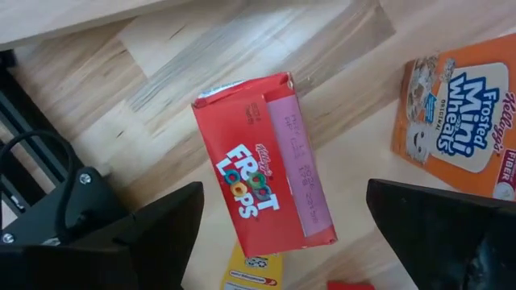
end effector tip to the red box seen at (247, 113) distance: 1.5 inches
end effector tip to the orange cereal box seen at (454, 135) distance: 4.1 inches
